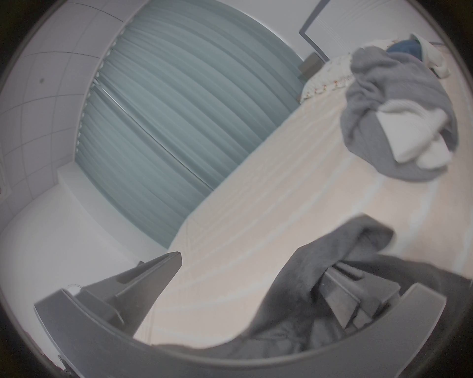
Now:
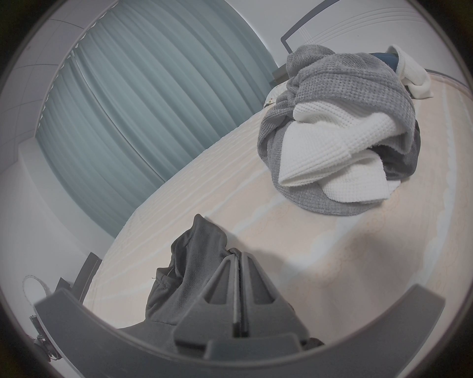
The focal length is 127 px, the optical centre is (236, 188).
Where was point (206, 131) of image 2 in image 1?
[247, 136]
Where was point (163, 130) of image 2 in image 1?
[205, 141]
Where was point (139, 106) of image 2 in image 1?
[178, 122]
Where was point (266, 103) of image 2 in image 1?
[303, 98]
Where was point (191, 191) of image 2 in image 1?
[265, 190]
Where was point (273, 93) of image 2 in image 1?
[309, 87]
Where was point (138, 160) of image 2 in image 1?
[184, 172]
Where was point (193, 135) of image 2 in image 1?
[235, 141]
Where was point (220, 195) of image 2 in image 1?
[313, 186]
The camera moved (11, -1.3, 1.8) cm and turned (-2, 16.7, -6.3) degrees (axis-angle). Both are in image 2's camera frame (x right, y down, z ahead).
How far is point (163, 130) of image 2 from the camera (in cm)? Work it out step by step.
Same point in image 1: (205, 141)
Lens distortion: too large to triangulate
Depth ≈ 109.1 cm
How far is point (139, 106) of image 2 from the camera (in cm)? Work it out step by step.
Same point in image 1: (178, 122)
Lens distortion: too large to triangulate
Depth ≈ 92.6 cm
